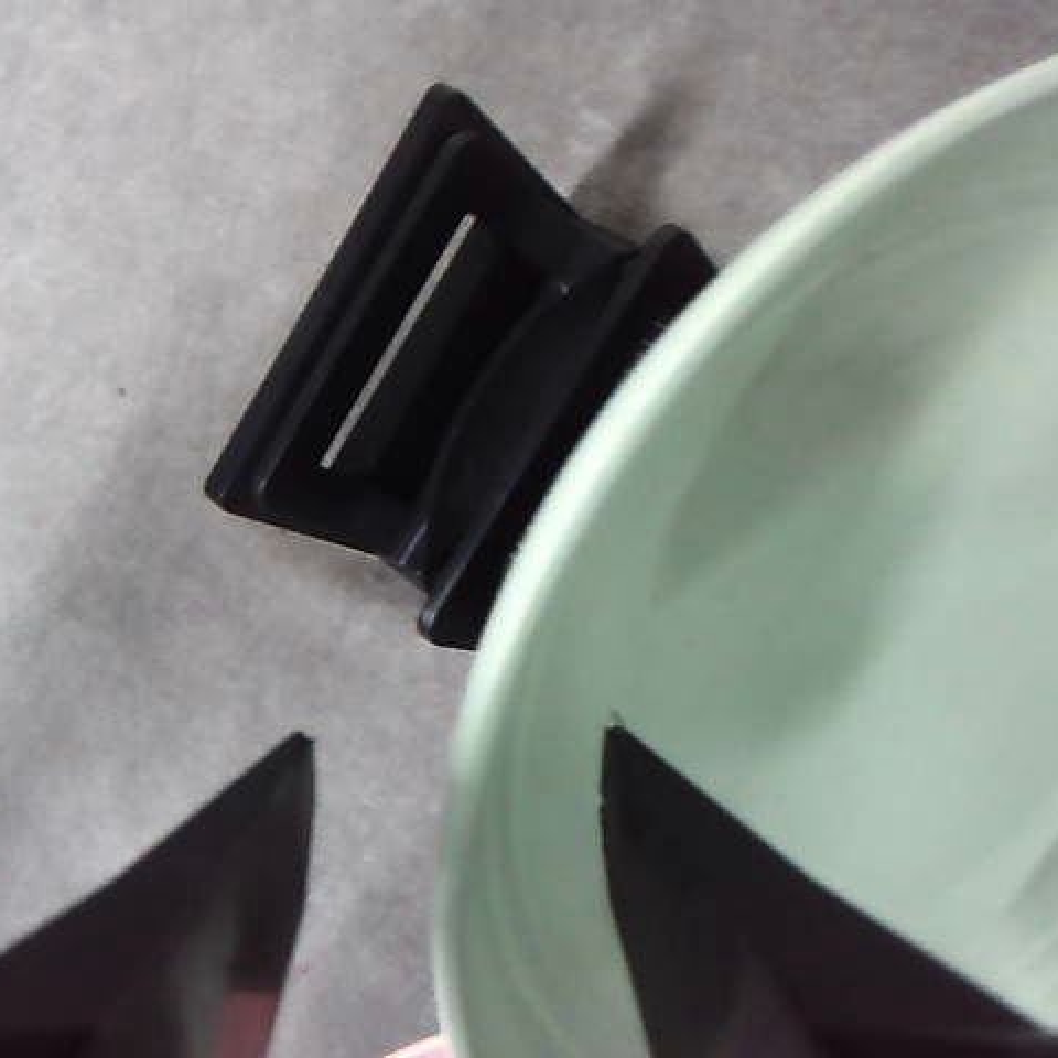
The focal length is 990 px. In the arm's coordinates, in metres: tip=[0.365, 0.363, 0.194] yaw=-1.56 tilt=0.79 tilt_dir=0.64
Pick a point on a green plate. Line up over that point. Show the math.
Green plate: at (834, 552)
Going straight down, the gripper lands at: (764, 772)
Gap right in the image ≈ 0.037 m
Gap up in the image ≈ 0.033 m
Image right, in the arm's axes = (cos(yaw), sin(yaw)) = (cos(-1.56), sin(-1.56)) = (0.011, -1.000)
Image up, in the arm's axes = (-sin(yaw), cos(yaw)) = (1.000, 0.011)
Move = gap right × image right + gap up × image up = 0.037 × (0.011, -1.000) + 0.033 × (1.000, 0.011) = (0.033, -0.037) m
Target = tip + move = (0.365, 0.363) + (0.033, -0.037) = (0.398, 0.326) m
Distance to move = √(0.033² + (-0.037)²) = 0.050 m
Already lined up (within 0.02 m)? 0.050 ≥ 0.02, so no
